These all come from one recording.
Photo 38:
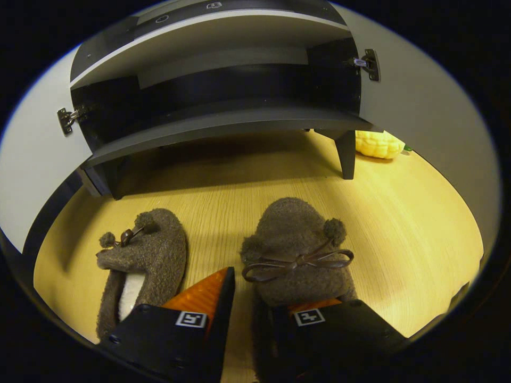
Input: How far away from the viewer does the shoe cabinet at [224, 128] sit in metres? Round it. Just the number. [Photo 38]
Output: 0.19
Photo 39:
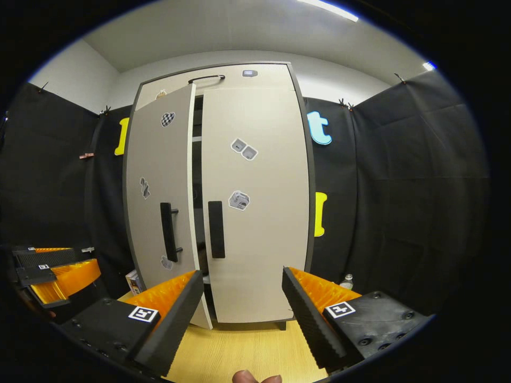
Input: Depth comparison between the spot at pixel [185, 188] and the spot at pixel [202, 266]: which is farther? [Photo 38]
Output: spot at pixel [185, 188]
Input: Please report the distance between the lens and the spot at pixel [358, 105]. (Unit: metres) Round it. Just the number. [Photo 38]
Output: 0.18
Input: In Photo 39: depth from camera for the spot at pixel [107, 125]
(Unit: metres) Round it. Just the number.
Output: 0.81
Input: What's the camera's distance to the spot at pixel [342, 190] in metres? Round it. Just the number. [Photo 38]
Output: 0.25
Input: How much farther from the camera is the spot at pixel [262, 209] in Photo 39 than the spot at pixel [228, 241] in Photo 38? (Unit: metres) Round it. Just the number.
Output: 0.20
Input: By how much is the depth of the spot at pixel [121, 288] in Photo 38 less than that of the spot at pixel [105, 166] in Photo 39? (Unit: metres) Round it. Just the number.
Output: 0.69
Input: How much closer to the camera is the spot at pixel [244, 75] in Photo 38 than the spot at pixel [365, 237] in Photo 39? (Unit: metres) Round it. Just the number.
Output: 0.57
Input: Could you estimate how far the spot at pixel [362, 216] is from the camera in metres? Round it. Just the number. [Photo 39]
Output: 1.00
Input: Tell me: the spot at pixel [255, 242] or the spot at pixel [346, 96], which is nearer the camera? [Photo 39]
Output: spot at pixel [255, 242]
